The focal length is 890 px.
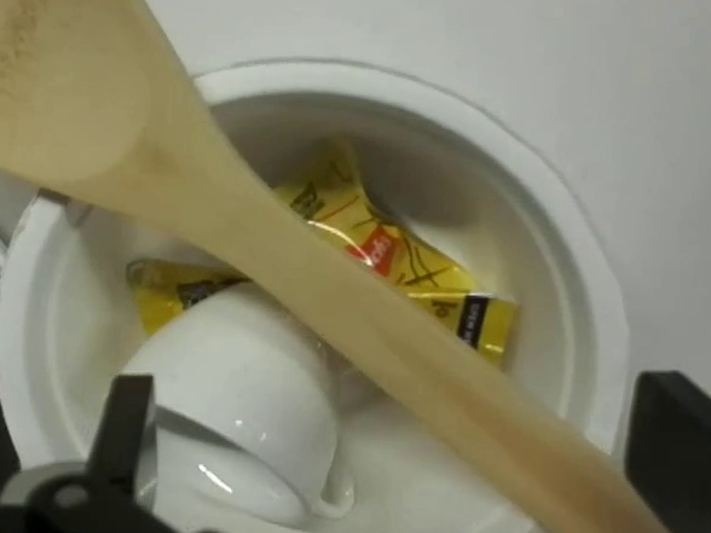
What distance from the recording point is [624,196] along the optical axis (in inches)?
10.00

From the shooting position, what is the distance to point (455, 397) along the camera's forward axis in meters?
0.20

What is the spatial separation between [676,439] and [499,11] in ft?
0.43

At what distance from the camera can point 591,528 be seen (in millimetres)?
210

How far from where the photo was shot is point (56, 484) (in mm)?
112

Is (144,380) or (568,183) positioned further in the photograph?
(568,183)

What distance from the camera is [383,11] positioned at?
239mm

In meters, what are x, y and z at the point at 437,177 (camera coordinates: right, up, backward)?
(0.020, 0.022, -0.227)

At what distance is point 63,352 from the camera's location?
0.733ft

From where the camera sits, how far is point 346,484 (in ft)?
0.81

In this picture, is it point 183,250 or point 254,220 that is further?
point 183,250

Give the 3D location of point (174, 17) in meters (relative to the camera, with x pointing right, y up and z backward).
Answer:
(-0.050, 0.068, -0.240)

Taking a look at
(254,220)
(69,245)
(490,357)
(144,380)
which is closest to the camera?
(144,380)

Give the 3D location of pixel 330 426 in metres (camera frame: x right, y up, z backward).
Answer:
(-0.007, -0.042, -0.234)

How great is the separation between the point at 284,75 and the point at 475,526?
0.412ft

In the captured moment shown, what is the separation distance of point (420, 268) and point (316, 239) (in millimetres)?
54

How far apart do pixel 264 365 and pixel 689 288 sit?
12.3 centimetres

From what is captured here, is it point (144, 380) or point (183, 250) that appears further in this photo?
point (183, 250)

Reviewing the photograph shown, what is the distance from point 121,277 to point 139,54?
0.07 metres

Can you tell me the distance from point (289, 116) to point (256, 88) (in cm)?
1.6

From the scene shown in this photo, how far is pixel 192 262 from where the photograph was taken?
0.24 metres

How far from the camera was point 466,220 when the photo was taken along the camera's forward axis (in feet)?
0.78

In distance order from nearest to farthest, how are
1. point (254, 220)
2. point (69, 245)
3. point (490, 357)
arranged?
point (254, 220) → point (69, 245) → point (490, 357)
